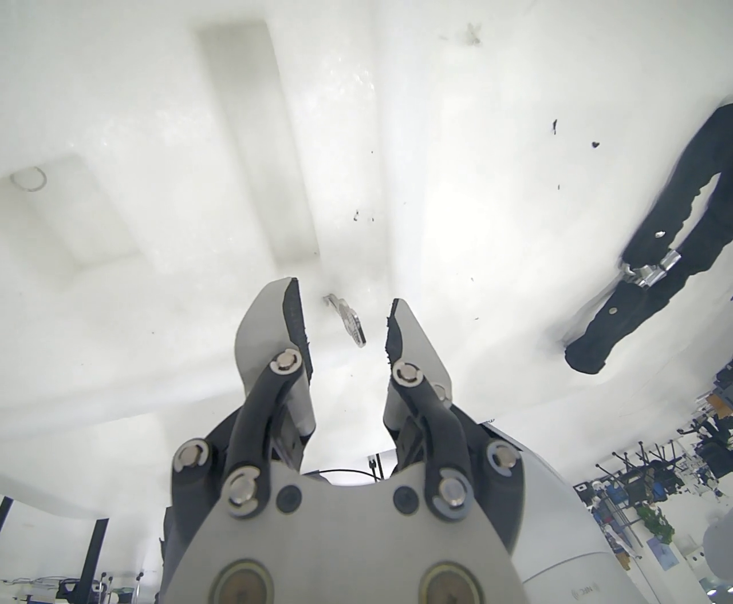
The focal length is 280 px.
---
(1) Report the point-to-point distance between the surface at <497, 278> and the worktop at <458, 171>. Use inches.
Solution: 3.8 inches
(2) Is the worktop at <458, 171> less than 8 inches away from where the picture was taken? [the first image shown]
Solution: yes
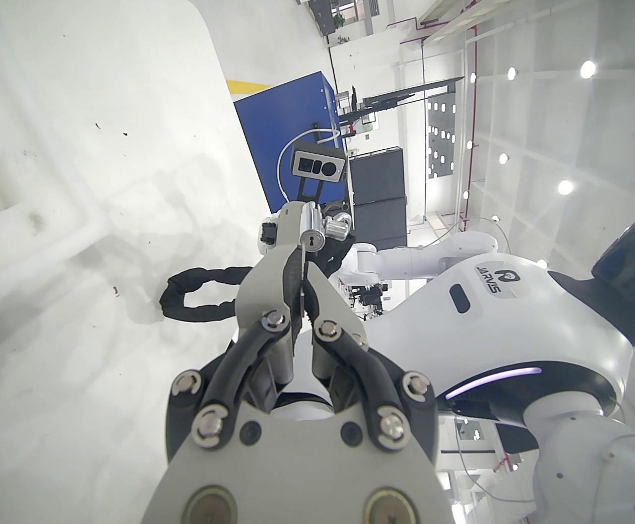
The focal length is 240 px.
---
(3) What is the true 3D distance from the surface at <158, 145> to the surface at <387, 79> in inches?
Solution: 293.1 inches
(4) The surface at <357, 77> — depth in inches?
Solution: 230.3 inches
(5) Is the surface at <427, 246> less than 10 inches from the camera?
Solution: no
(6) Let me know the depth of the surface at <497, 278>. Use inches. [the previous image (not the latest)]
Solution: 8.1 inches
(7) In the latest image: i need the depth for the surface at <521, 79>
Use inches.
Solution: 150.6 inches
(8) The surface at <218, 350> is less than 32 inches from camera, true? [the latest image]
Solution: yes
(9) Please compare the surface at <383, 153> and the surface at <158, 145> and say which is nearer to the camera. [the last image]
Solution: the surface at <158, 145>
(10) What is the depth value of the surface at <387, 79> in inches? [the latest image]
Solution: 226.9 inches
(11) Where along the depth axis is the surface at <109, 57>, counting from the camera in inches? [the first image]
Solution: 2.7 inches
